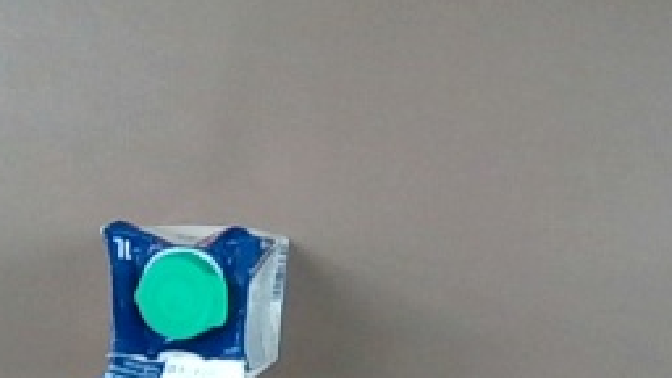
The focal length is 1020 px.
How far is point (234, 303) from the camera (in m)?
0.383
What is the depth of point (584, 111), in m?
0.561
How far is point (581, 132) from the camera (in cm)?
56.2
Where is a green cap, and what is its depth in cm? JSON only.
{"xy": [182, 292], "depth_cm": 37.7}
